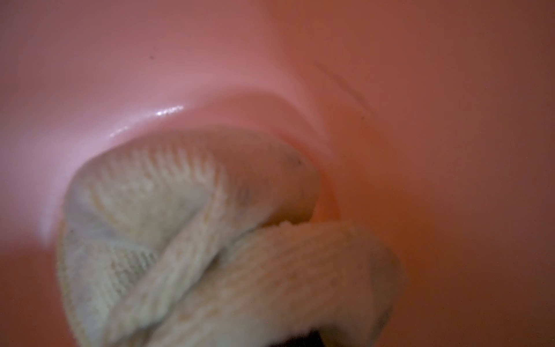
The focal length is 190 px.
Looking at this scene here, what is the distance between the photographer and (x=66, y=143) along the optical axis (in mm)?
87
